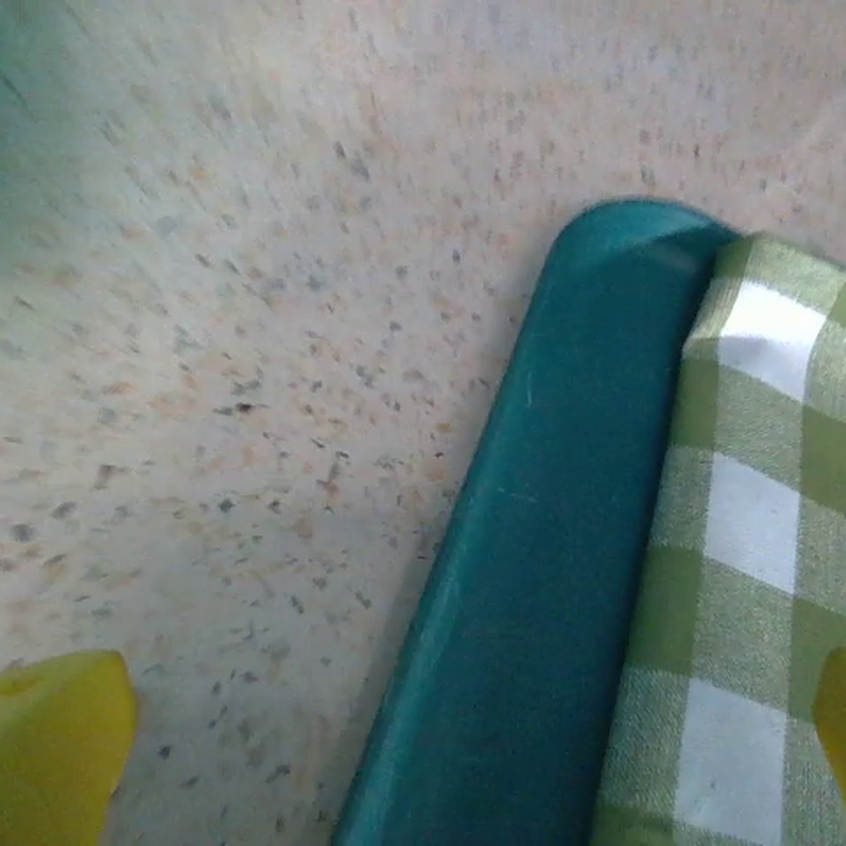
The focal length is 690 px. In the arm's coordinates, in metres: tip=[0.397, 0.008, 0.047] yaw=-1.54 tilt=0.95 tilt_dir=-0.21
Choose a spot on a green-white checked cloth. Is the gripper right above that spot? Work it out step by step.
Green-white checked cloth: pixel (813, 529)
Spot straight below the gripper: (421, 703)
Offset right in the picture ≈ 0.087 m
Offset up in the picture ≈ 0.036 m
Picture right, in the arm's axes = (cos(yaw), sin(yaw)) = (cos(-1.54), sin(-1.54)) = (0.031, -1.000)
Picture up, in the arm's axes = (-sin(yaw), cos(yaw)) = (1.000, 0.031)
Move = offset right × picture right + offset up × picture up = 0.087 × (0.031, -1.000) + 0.036 × (1.000, 0.031) = (0.039, -0.086) m
New position = tip + move = (0.397, 0.008) + (0.039, -0.086) = (0.436, -0.078) m
Distance to move = √(0.039² + (-0.086)²) = 0.094 m
Lined up (within 0.02 m)? 0.094 ≥ 0.02, so no
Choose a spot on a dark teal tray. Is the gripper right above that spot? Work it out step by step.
Dark teal tray: pixel (549, 564)
Spot straight below the gripper: (421, 703)
Offset right in the picture ≈ 0.026 m
Offset up in the picture ≈ 0.026 m
Picture right, in the arm's axes = (cos(yaw), sin(yaw)) = (cos(-1.54), sin(-1.54)) = (0.031, -1.000)
Picture up, in the arm's axes = (-sin(yaw), cos(yaw)) = (1.000, 0.031)
Move = offset right × picture right + offset up × picture up = 0.026 × (0.031, -1.000) + 0.026 × (1.000, 0.031) = (0.027, -0.025) m
New position = tip + move = (0.397, 0.008) + (0.027, -0.025) = (0.424, -0.017) m
Distance to move = √(0.027² + (-0.025)²) = 0.037 m
Lined up (within 0.02 m)? 0.037 ≥ 0.02, so no
